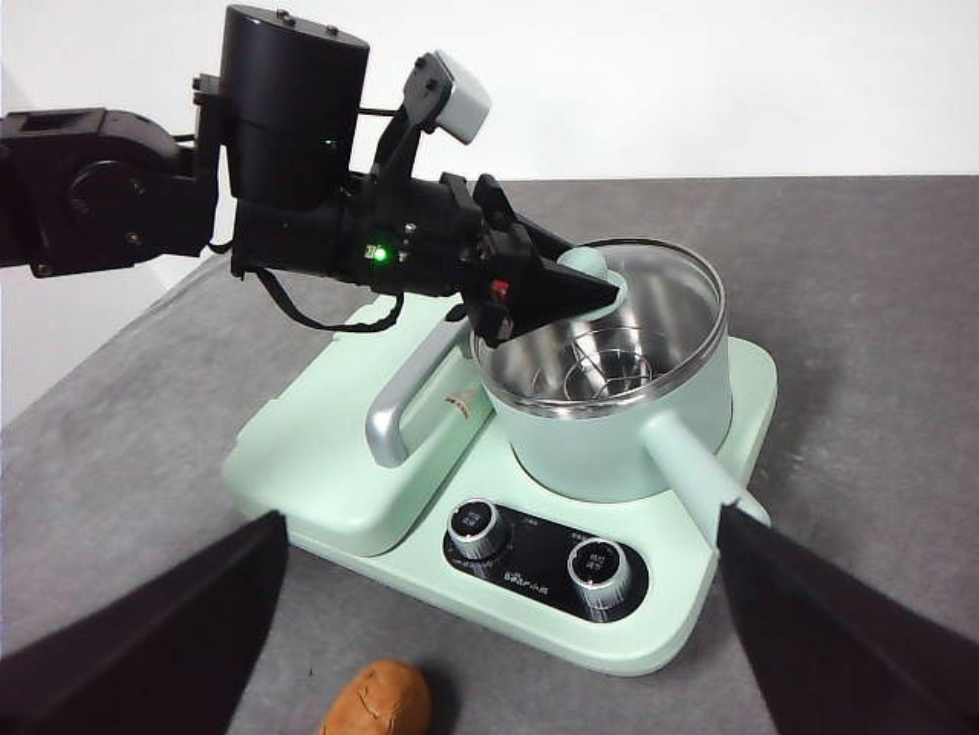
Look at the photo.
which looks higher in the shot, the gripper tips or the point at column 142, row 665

The gripper tips.

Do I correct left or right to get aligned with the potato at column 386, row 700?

Left.

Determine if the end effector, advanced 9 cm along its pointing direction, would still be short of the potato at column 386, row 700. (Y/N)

Y.

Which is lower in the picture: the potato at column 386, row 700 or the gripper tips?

The potato at column 386, row 700.

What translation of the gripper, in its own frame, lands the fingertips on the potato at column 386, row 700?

6.5 cm left, 24.4 cm down, 19.1 cm forward.

